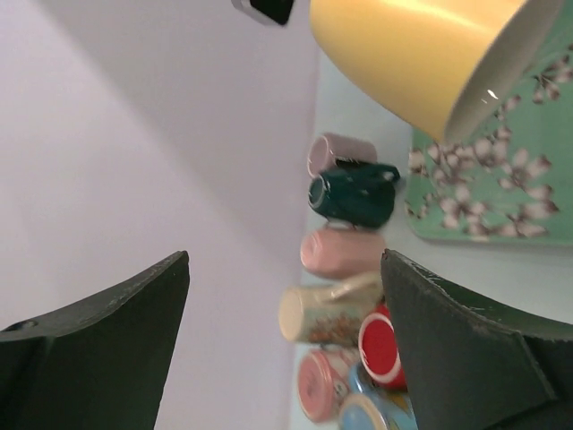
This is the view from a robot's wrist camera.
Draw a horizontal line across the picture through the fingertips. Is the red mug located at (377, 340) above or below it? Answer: Below
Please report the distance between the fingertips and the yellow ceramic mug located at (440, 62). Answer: ~103 millimetres
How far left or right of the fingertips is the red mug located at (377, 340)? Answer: 99 millimetres right
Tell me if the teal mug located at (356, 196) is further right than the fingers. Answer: Yes
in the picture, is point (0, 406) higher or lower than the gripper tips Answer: Lower
